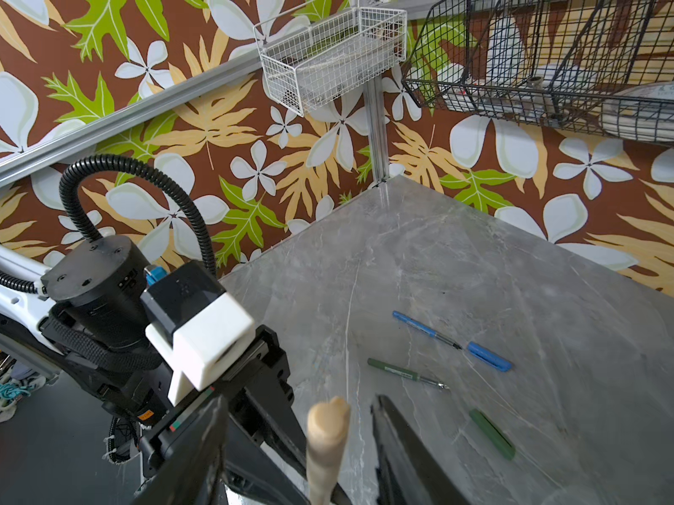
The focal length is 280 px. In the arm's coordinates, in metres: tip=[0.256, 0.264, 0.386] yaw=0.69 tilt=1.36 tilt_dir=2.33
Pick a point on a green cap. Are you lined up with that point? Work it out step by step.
Green cap: pixel (493, 433)
Going straight down, the gripper lands at: (311, 438)
Offset right in the image: about 0.163 m
Offset up in the image: about 0.108 m
Image right, in the arm's axes = (cos(yaw), sin(yaw)) = (cos(0.69), sin(0.69)) = (0.771, 0.637)
Image up, in the arm's axes = (-sin(yaw), cos(yaw)) = (-0.637, 0.771)
Move = offset right * image right + offset up * image up = 0.163 * (0.771, 0.637) + 0.108 * (-0.637, 0.771) = (0.057, 0.187) m
New position = tip + move = (0.256, 0.264) + (0.057, 0.187) = (0.313, 0.451) m
Distance to move = sqrt(0.057^2 + 0.187^2) = 0.195 m
Lined up (within 0.02 m)? 0.195 >= 0.02, so no
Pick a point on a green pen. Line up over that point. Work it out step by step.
Green pen: pixel (404, 374)
Going straight down, the gripper lands at: (311, 438)
Offset right in the image: about 0.075 m
Offset up in the image: about 0.198 m
Image right, in the arm's axes = (cos(yaw), sin(yaw)) = (cos(0.69), sin(0.69)) = (0.771, 0.637)
Image up, in the arm's axes = (-sin(yaw), cos(yaw)) = (-0.637, 0.771)
Move = offset right * image right + offset up * image up = 0.075 * (0.771, 0.637) + 0.198 * (-0.637, 0.771) = (-0.068, 0.200) m
New position = tip + move = (0.256, 0.264) + (-0.068, 0.200) = (0.188, 0.464) m
Distance to move = sqrt((-0.068)^2 + 0.200^2) = 0.211 m
Lined up already (within 0.02 m)? 0.211 >= 0.02, so no
